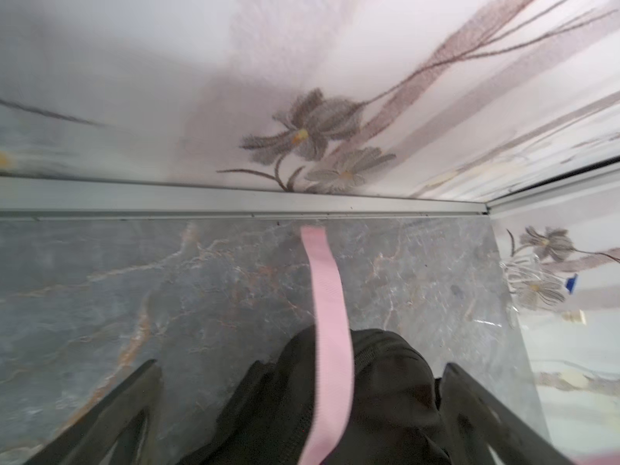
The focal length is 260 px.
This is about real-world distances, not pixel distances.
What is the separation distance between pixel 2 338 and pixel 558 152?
65.9cm

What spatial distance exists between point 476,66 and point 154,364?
9.81 inches

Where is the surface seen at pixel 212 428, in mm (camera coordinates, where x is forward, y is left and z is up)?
(188, 70, -132)

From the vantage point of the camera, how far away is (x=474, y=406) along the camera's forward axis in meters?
0.076

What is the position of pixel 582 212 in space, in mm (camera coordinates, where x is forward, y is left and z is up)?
(576, -601, 43)

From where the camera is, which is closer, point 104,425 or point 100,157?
point 104,425

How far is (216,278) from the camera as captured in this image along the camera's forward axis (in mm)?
213

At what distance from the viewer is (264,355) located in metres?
0.224

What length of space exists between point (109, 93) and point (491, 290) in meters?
0.686

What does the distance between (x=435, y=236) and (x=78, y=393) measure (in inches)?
18.84

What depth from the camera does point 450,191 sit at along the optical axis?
1.635 feet

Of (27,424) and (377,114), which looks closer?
(27,424)

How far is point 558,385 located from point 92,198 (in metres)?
0.948

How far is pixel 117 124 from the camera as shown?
16.0 cm

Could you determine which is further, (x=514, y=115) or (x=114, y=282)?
(x=514, y=115)

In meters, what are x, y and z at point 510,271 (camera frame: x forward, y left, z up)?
(0.685, -0.525, -0.095)

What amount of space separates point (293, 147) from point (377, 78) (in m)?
0.085

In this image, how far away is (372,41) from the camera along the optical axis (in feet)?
0.481

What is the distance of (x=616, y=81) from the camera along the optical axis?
0.247 meters

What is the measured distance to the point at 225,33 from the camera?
12.5 centimetres

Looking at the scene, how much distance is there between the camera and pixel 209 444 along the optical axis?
0.590ft

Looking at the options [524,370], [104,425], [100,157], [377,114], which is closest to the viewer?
[104,425]

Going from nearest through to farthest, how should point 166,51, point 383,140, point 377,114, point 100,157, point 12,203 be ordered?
point 166,51, point 12,203, point 100,157, point 377,114, point 383,140
